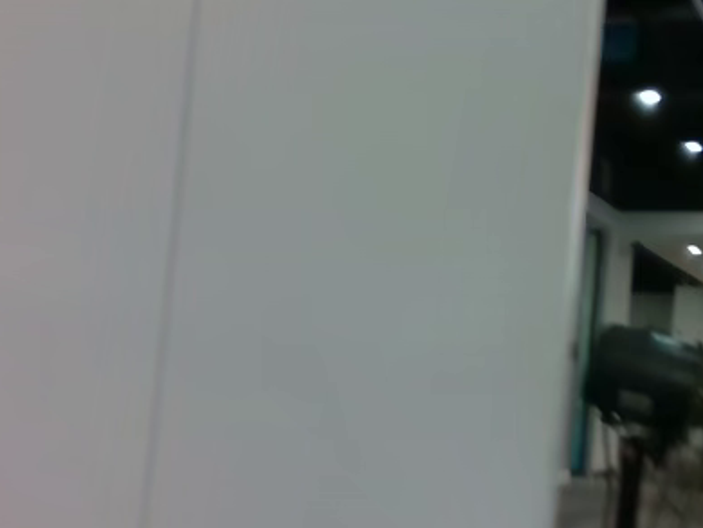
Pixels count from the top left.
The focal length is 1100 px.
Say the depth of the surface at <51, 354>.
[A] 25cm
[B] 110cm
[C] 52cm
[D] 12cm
B
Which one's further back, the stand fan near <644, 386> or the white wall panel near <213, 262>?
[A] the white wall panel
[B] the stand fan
B
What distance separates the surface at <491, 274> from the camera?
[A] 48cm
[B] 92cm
B
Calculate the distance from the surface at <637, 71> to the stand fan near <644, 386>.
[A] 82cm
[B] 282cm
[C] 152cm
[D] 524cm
D
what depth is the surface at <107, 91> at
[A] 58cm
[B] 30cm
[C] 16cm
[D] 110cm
D
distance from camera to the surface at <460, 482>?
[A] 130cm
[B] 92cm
B
